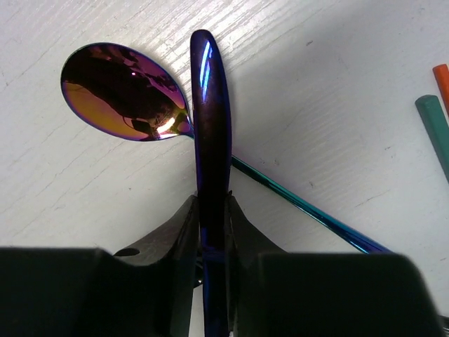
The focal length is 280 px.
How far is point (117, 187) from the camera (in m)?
0.151
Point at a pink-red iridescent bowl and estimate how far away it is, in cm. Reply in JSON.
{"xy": [123, 92], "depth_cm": 11.7}
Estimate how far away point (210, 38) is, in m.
0.120
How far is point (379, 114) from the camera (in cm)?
13.2
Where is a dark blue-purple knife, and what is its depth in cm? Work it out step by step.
Pixel: (209, 105)
Endpoints: (197, 184), (228, 182)
Size in the image = √((228 - 197)² + (184 - 182)²) = 31 px
True size ≈ 1.5 cm
Depth = focal length · true size / size in the image = 280 · 1.5 / 31 = 13.5 cm
